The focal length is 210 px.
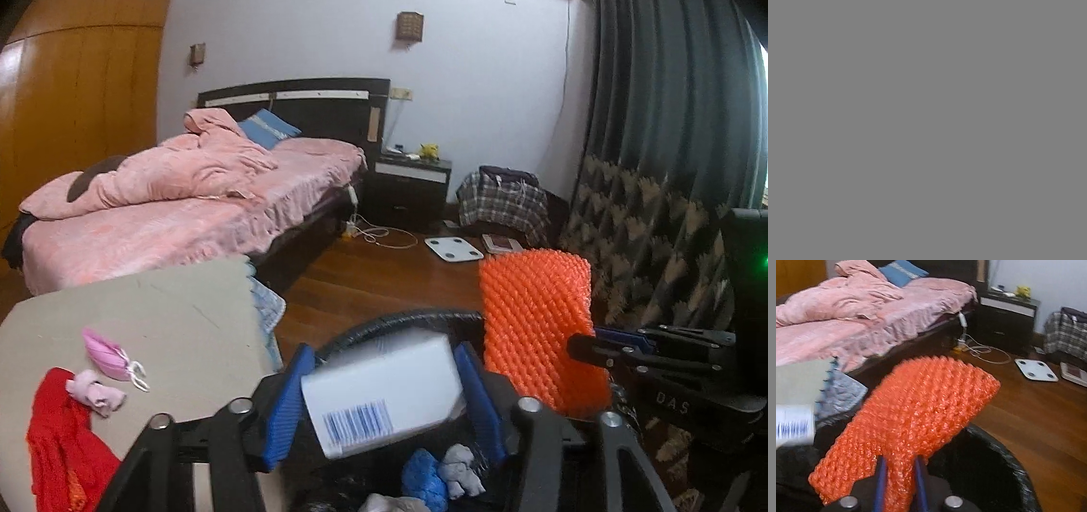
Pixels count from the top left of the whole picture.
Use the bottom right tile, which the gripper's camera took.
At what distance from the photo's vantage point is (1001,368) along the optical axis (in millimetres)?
1517

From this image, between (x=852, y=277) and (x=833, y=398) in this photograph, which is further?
(x=852, y=277)

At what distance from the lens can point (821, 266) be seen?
114.43 inches

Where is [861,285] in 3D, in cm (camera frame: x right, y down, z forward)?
(-44.3, -69.9, 127.2)

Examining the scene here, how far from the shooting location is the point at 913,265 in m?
2.129

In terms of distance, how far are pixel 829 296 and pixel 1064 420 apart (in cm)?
150.9

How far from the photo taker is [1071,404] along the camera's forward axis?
1.185m

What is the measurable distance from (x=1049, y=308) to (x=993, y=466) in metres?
1.935

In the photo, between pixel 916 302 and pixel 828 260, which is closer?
pixel 916 302

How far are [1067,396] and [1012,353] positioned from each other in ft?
2.081

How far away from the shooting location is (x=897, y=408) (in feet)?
0.436

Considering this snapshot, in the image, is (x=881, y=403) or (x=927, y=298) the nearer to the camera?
(x=881, y=403)

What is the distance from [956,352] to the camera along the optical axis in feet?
5.571

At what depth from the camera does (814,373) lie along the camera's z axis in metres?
0.456

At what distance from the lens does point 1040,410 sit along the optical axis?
44.71 inches

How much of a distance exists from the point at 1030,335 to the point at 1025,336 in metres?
0.046

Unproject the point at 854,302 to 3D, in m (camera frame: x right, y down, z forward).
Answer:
(-0.406, -0.473, 1.055)

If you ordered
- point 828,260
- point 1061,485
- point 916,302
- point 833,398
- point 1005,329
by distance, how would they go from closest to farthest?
point 833,398 → point 1061,485 → point 916,302 → point 1005,329 → point 828,260

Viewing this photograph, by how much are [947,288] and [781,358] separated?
148.3 cm

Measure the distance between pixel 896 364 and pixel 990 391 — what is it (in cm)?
107.8

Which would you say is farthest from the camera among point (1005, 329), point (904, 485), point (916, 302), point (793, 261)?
point (793, 261)

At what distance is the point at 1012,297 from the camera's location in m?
1.600

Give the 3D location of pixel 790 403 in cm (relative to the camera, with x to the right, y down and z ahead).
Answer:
(-27.9, 2.8, 35.5)
